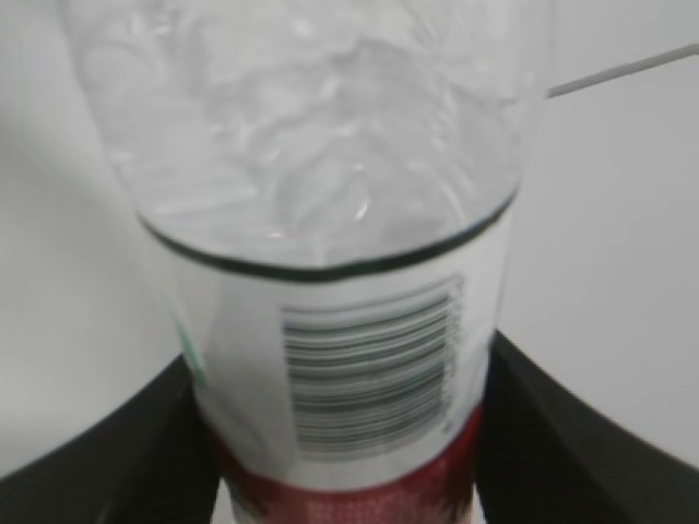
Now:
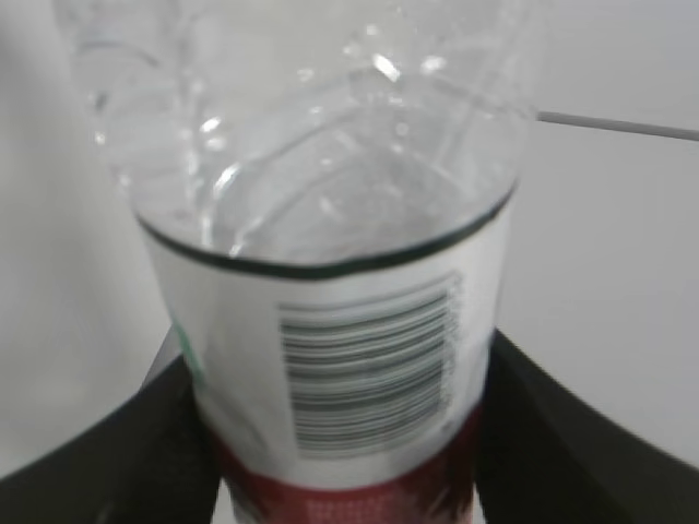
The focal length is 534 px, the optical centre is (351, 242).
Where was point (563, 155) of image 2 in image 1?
[622, 108]
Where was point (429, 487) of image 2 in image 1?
on the gripper
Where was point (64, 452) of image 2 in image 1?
on the gripper
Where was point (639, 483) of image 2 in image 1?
on the gripper
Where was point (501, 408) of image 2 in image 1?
on the gripper
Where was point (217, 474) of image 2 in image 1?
on the gripper
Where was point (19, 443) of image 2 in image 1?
out of view
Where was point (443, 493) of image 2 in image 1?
on the gripper
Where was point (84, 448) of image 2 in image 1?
on the gripper
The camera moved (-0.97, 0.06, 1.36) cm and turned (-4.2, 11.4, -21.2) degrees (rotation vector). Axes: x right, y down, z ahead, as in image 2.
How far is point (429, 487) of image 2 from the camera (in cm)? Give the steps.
In image 1: it moves with the camera, so can't triangulate
Depth by eye ~ 8.1 cm
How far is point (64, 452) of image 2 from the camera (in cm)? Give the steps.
In image 1: it moves with the camera, so can't triangulate
Depth by eye ~ 7.1 cm
